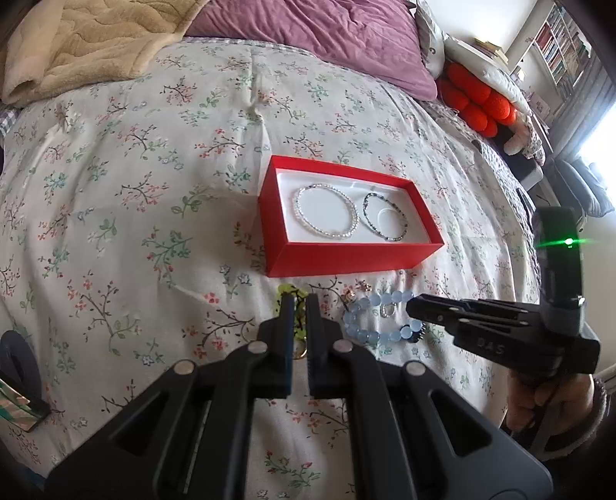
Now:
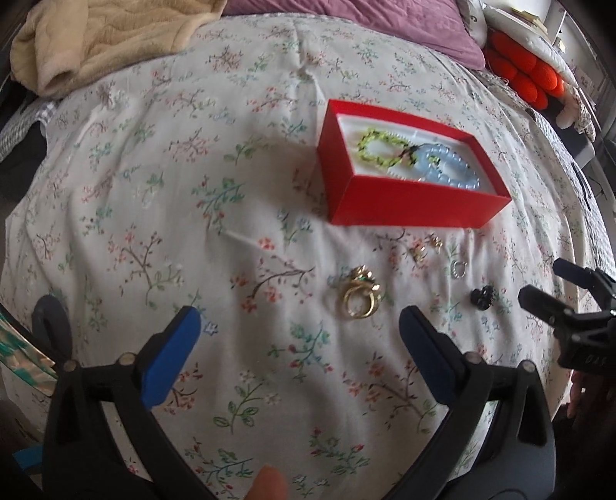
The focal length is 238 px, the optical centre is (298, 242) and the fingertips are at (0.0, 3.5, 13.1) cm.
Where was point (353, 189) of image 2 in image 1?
[287, 253]
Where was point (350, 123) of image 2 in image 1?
[290, 178]
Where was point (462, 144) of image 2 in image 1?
[400, 189]
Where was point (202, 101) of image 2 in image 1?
[153, 140]
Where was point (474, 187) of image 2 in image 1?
[405, 236]
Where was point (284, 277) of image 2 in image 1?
[228, 328]
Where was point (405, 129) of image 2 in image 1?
[343, 181]
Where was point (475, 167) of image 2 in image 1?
[409, 213]
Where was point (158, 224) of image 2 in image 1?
[113, 273]
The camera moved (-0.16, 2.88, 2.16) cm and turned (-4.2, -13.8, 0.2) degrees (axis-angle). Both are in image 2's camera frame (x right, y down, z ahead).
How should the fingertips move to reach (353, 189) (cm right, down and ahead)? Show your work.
Same point in image 1: (287, 253)
Lens distortion: small
Corrected for the turn = (287, 253) rotated by (4.2, 13.8, -0.2) degrees = (345, 235)
Parallax in y = 235 − 189 = 46 px
Pixels from centre = 235 − 242 = -7 px
Depth = (focal length × move down − pixels from centre × move ahead) / parallax = (238 × 2.88 − (-7) × 2.16) / 46 = (685.44 − (-15.12)) / 46 = 700.56 / 46 = 15.2 cm
Right of the camera ≈ 3.7 cm
Down from the camera ≈ -3.5 cm
Offset = (right, down, depth) − fingertips = (3.7, -3.5, 15.2) − (0.0, 3.5, 13.1) = (3.7, -7.0, 2.1) cm
Would closing now pinch that exact spot? no
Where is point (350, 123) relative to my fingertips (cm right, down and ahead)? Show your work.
Same point in image 1: (290, 178)
Lens distortion: too large to triangulate
Depth ≈ 18.4 cm
Right of the camera ≈ 4.6 cm
Down from the camera ≈ -10.3 cm
Offset = (right, down, depth) − fingertips = (4.6, -10.3, 18.4) − (0.0, 3.5, 13.1) = (4.6, -13.8, 5.3) cm
Would closing now pinch that exact spot? no
